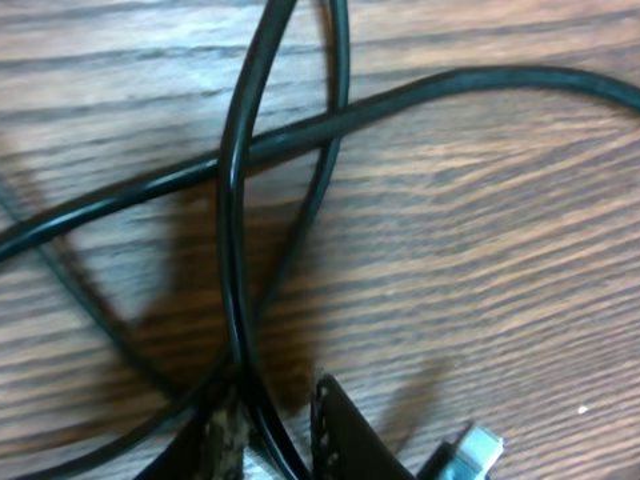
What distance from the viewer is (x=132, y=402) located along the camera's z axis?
93mm

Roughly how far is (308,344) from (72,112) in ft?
0.231

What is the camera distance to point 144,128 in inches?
3.40

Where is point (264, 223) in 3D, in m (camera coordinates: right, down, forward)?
(-0.012, -0.004, 0.094)

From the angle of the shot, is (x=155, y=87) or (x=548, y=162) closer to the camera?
(x=155, y=87)

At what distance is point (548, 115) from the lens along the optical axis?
106mm

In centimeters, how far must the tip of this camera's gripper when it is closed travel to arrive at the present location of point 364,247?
3.8

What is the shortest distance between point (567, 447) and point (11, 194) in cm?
14.8

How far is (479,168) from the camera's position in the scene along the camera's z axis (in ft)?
0.340

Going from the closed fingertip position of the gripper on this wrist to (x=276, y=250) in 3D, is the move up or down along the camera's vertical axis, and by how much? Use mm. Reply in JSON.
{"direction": "up", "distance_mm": 32}

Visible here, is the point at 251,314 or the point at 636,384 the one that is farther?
the point at 636,384

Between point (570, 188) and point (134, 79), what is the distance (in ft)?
0.339

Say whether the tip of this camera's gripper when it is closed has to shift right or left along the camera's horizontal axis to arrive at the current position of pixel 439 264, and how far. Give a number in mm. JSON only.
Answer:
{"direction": "right", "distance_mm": 37}

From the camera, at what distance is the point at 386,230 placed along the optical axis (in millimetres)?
101

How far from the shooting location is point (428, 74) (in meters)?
0.098

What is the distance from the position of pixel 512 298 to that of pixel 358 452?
0.066 meters

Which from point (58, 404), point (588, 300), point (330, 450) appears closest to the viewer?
point (330, 450)

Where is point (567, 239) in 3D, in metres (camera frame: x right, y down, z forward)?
(0.061, 0.000, 0.111)

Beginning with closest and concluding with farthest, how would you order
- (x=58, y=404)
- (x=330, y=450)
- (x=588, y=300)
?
(x=330, y=450)
(x=58, y=404)
(x=588, y=300)

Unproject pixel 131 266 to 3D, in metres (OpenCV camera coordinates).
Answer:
(-0.040, 0.006, 0.089)

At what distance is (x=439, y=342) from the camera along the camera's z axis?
10.7cm

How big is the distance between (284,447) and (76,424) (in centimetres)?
4.6

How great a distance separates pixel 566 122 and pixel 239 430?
0.331 feet

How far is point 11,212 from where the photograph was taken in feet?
0.270

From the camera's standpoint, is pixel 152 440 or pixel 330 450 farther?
pixel 152 440

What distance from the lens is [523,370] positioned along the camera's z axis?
113 millimetres

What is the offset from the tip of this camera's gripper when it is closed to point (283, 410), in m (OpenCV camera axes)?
(0.000, 0.006, 0.006)
